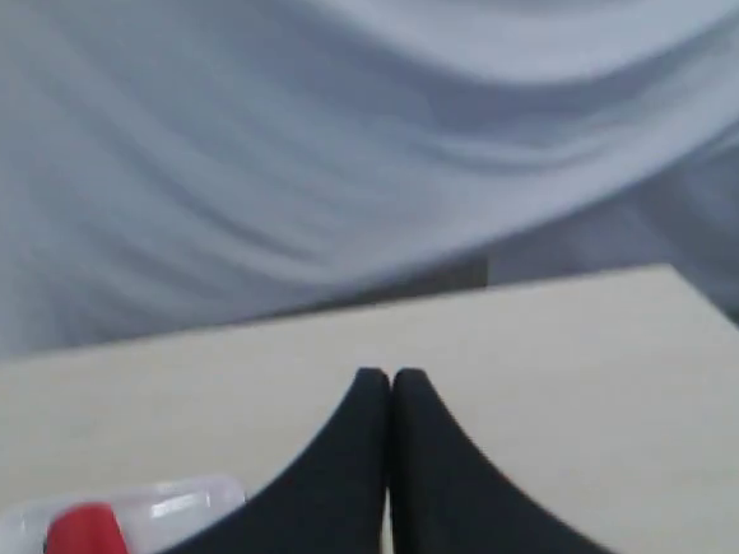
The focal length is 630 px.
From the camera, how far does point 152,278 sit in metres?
0.753

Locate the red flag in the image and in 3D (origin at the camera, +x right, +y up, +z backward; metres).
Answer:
[87, 543], at (-0.188, -0.178, -0.431)

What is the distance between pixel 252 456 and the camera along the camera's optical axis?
0.535m

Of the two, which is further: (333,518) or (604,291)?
(604,291)

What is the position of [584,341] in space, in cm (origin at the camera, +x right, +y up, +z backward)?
(21.6, -6.5, -63.5)

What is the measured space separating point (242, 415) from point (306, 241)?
10.07 inches

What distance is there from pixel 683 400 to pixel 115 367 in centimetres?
54.1

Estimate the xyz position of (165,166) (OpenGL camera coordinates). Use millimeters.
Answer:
(-221, 120, -679)

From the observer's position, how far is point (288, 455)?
0.534 m

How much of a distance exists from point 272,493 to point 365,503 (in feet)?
0.037

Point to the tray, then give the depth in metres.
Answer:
[161,502], 0.496 metres

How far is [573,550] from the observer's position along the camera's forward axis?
6.3 centimetres

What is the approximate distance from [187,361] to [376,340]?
0.635ft

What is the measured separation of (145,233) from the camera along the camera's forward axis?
0.718m

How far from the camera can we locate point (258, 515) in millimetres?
71

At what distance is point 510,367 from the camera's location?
60.9 cm

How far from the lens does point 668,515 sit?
46.6 centimetres

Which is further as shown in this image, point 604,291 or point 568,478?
point 604,291

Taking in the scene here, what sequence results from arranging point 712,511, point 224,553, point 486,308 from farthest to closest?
point 486,308, point 712,511, point 224,553
